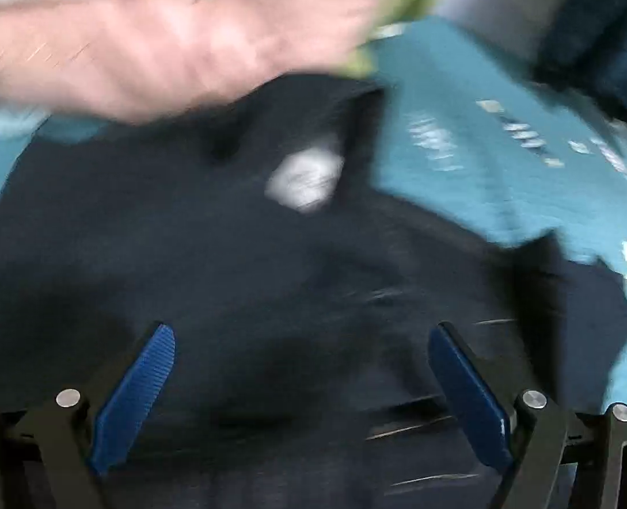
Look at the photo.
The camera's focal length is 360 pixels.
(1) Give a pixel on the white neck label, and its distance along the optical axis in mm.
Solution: [304, 179], 258 millimeters
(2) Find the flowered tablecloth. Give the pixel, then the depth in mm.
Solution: I don't see the flowered tablecloth anywhere in the frame.
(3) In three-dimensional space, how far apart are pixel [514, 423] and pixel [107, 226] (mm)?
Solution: Around 235 millimeters, point to point.
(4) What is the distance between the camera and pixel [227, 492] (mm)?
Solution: It's 153 millimeters away.
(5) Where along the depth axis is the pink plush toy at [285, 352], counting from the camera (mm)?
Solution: This photo doesn't show any pink plush toy.
